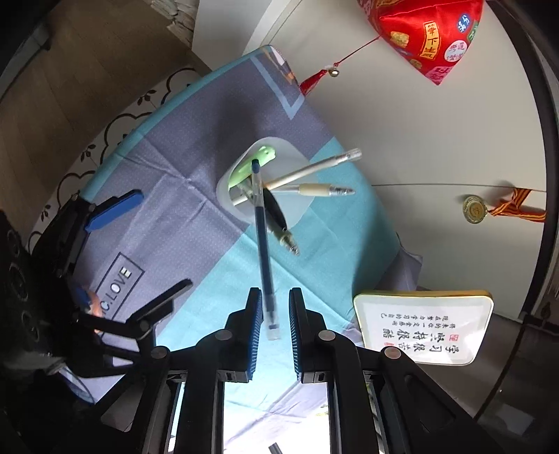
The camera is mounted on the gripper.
1. Which of the two, the surface at column 182, row 283 or the surface at column 443, row 325, is further from the camera?
a. the surface at column 443, row 325
b. the surface at column 182, row 283
a
2. For my depth test, please say which of the surface at column 305, row 236 and the surface at column 156, row 200 is the farther object.
a. the surface at column 156, row 200
b. the surface at column 305, row 236
b
3. The surface at column 332, row 258 — depth?
a. 31.4 cm
b. 55.6 cm
a
4. Please tell me the depth of the surface at column 220, row 300 as seen from the camera.
a. 7.6 cm
b. 14.0 cm
c. 25.6 cm
c
5. Estimate the camera's range to the surface at column 432, row 99.
a. 25.5 cm
b. 56.0 cm
c. 11.6 cm
d. 122.9 cm
a
6. Checking: how far is the surface at column 332, row 258 from the surface at column 182, row 283?
a. 11.9 cm
b. 22.8 cm
c. 6.2 cm
d. 43.7 cm
b
7. How far apart, point to point, are the surface at column 305, row 236 and the surface at column 443, row 325?
a. 26.7 cm
b. 125.7 cm
c. 272.7 cm
d. 58.0 cm
a
